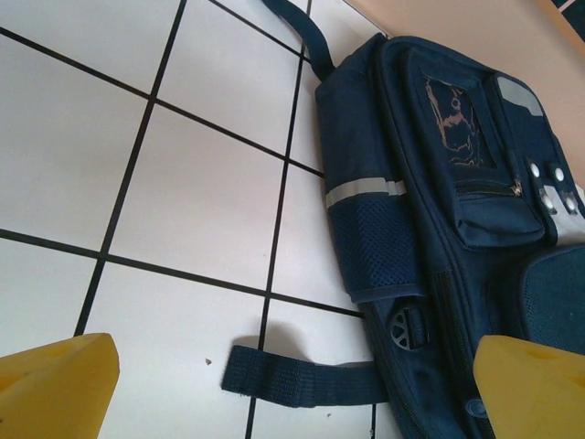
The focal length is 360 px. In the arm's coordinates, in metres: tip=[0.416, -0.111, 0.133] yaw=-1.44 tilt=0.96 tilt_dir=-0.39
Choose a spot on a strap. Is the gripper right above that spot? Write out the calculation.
Strap: pixel (302, 375)
Going straight down, the gripper lands at: (159, 347)
Error right in the image ~ 0.083 m
Error up in the image ~ -0.015 m
Image right, in the arm's axes = (cos(yaw), sin(yaw)) = (cos(-1.44), sin(-1.44)) = (0.130, -0.991)
Image up, in the arm's axes = (-sin(yaw), cos(yaw)) = (0.991, 0.130)
Move = error right * image right + error up * image up = 0.083 * (0.130, -0.991) + (-0.015) * (0.991, 0.130) = (-0.004, -0.084) m
New position = tip + move = (0.416, -0.111) + (-0.004, -0.084) = (0.412, -0.195) m
Length of the move = sqrt((-0.004)**2 + (-0.084)**2) = 0.084 m
Lined up (within 0.02 m)? 0.084 >= 0.02, so no
